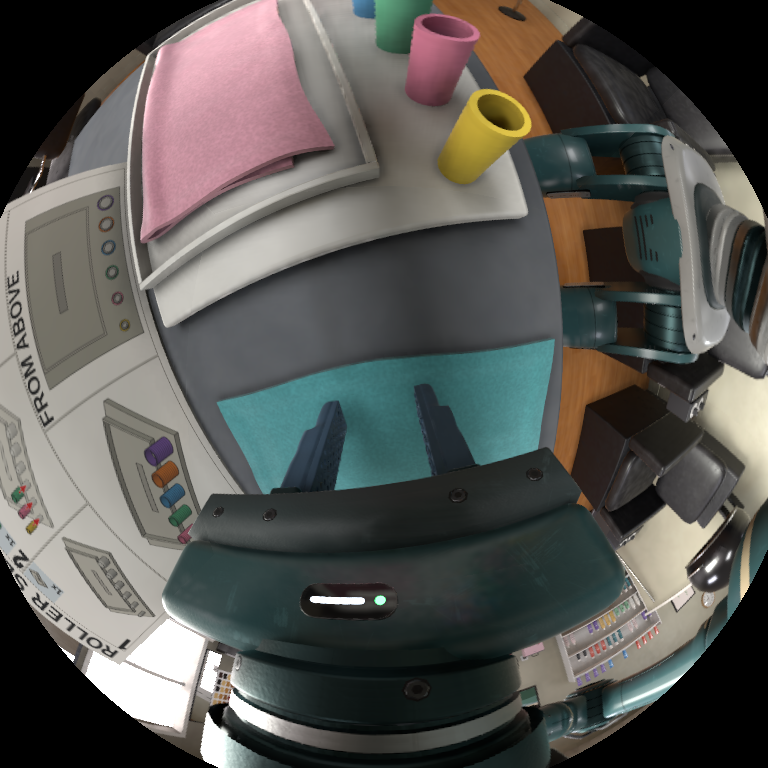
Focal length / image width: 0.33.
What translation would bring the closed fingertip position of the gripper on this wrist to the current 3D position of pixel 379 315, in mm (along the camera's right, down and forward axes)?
(0, -58, 6)

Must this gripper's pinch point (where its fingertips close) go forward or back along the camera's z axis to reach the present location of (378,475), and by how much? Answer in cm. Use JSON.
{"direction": "forward", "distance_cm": 5.6}

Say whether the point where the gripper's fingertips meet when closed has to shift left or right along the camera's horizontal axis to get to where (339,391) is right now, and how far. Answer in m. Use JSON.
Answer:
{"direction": "left", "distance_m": 0.028}

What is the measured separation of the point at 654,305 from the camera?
0.203 meters

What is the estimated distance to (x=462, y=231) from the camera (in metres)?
0.135

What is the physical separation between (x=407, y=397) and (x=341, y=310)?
0.246 feet

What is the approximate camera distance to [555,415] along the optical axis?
19.1cm

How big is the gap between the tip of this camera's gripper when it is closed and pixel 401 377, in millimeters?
30

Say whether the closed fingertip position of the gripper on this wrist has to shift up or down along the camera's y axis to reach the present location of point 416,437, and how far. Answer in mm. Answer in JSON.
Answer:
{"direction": "down", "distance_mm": 28}

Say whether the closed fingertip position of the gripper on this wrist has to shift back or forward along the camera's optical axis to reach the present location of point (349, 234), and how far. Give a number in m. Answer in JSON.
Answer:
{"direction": "back", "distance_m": 0.030}

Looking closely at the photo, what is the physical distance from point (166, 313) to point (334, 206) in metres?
0.144

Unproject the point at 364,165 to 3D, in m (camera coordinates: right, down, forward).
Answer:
(-0.010, -0.111, 0.094)

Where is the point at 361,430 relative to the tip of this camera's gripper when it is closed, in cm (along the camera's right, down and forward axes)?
(-1.4, 2.1, 3.7)

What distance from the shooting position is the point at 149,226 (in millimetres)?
91

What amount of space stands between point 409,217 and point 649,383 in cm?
202.4

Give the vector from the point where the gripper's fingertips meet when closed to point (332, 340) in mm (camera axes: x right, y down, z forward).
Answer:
(-31, -43, 12)

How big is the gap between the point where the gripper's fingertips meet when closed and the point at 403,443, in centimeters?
5.6

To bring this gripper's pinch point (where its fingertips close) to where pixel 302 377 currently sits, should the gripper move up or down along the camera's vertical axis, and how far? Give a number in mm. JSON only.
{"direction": "up", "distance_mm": 19}

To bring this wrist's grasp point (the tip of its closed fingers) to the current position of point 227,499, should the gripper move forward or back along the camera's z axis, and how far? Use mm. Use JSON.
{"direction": "back", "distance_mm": 87}

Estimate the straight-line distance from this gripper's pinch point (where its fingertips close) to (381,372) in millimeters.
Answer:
27
